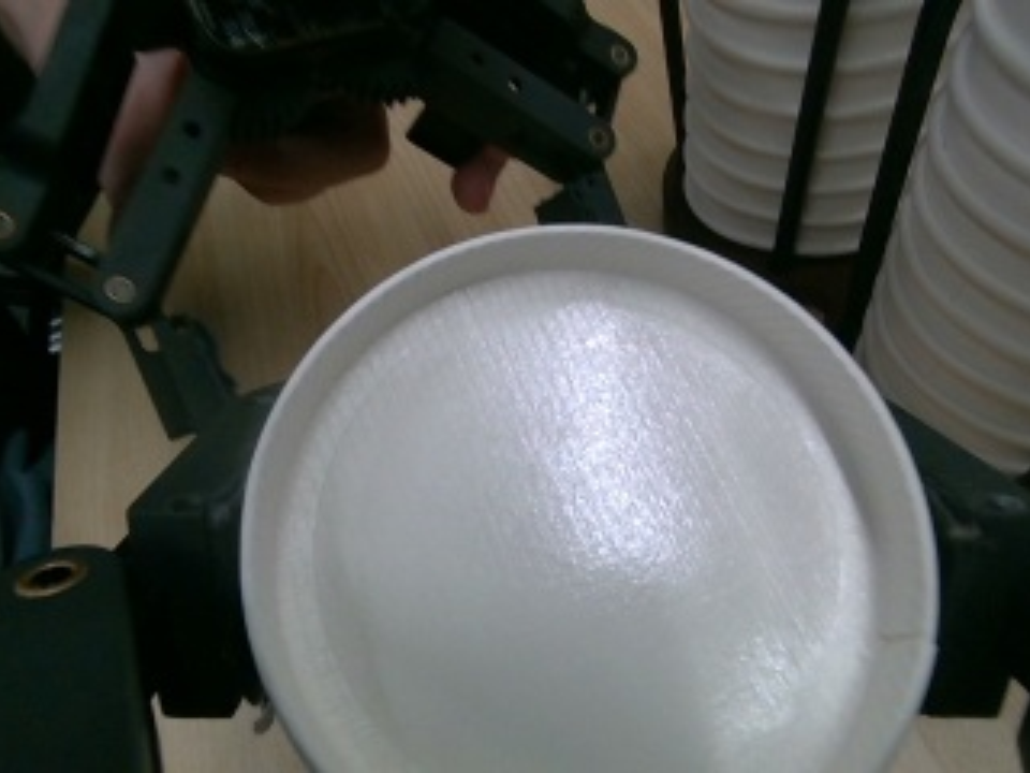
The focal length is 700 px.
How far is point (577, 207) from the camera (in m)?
0.172
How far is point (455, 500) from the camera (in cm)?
7.5
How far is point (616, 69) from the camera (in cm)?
17.0
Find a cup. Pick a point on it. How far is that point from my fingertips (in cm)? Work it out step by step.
Where the fingertips would meet: pixel (549, 439), depth ≈ 11.2 cm
Cup: pixel (587, 520), depth ≈ 7.4 cm
Forward = object depth − fingertip depth = 7.4 − 11.2 = -3.8 cm
Right of the fingertips ≈ 0.1 cm
Down from the fingertips ≈ 0.6 cm
Straight-line distance = √(forward² + right² + down²) = √((-3.8)² + 0.1² + 0.6²) = 3.8 cm
